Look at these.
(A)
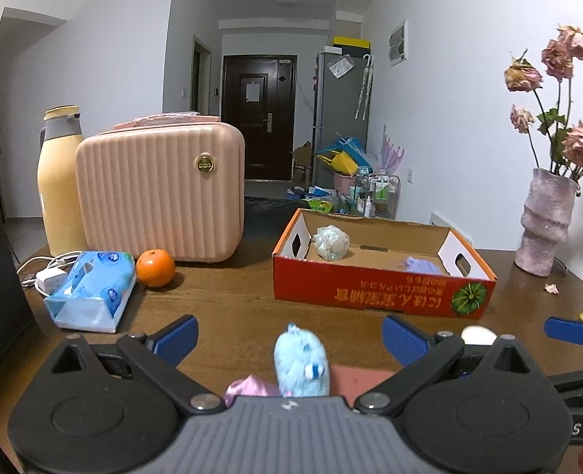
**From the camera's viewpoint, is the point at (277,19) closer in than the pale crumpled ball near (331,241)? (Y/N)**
N

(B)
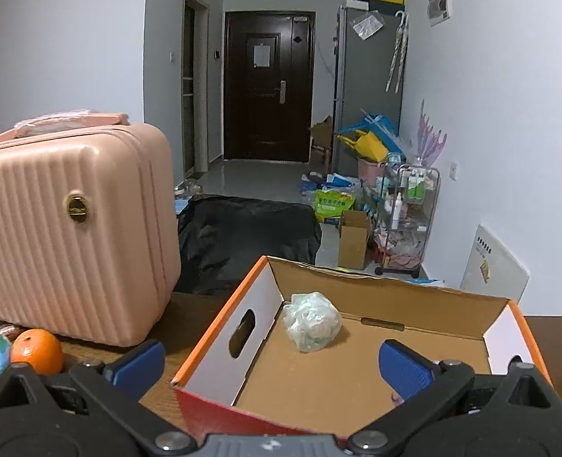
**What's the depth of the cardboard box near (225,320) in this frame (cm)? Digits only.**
31.0

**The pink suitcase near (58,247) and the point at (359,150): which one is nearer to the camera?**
pink suitcase near (58,247)

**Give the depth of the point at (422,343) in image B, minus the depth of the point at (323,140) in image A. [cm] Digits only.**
-252.7

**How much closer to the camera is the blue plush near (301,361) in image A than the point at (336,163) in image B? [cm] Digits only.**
266.0

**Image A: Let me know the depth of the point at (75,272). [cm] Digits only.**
31.9

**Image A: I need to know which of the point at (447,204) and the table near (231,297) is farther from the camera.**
point at (447,204)

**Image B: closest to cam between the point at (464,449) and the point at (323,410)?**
point at (464,449)

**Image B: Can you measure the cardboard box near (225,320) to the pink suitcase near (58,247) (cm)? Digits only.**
18.3

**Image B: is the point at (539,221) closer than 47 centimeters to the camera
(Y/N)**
N

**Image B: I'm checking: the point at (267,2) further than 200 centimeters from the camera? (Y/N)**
Y

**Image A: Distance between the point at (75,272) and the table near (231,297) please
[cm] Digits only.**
23.5

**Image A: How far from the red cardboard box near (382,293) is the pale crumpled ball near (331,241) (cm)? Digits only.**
16.9

